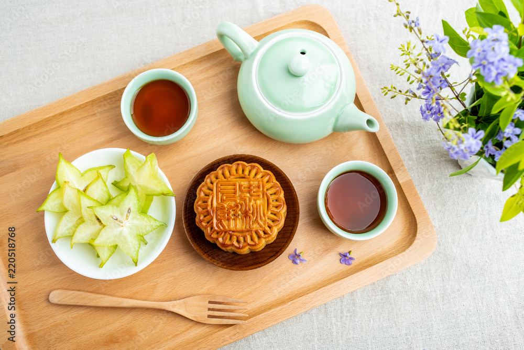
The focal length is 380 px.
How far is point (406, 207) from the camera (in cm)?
31.2
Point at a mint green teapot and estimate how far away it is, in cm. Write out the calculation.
Position in the image: (295, 85)
Endpoints: (216, 33), (373, 132)
Size in pixels = sqrt((373 - 216)**2 + (132 - 33)**2) = 186 px
Actual size ~ 13.3 cm
Depth = focal length * actual size / size in pixels = 380 * 13.3 / 186 = 27.2 cm
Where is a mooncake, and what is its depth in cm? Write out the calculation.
Position in the image: (240, 207)
Endpoints: (211, 173), (269, 243)
Size in pixels = sqrt((269 - 211)**2 + (243 - 173)**2) = 91 px
Actual size ~ 6.6 cm
Depth = focal length * actual size / size in pixels = 380 * 6.6 / 91 = 27.6 cm
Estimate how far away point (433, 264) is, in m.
0.351
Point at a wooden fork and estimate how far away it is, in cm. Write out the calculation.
Position in the image: (178, 306)
Endpoints: (49, 295), (246, 314)
Size in pixels = sqrt((246 - 49)**2 + (314 - 295)**2) = 198 px
Actual size ~ 15.0 cm
Depth = focal length * actual size / size in pixels = 380 * 15.0 / 198 = 28.8 cm
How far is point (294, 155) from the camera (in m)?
0.314
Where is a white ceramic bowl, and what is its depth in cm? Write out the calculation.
Position in the image: (119, 258)
Endpoints: (93, 277), (140, 154)
Size in pixels = sqrt((140 - 93)**2 + (277 - 154)**2) = 132 px
Actual size ~ 9.7 cm
Depth = focal length * actual size / size in pixels = 380 * 9.7 / 132 = 27.9 cm
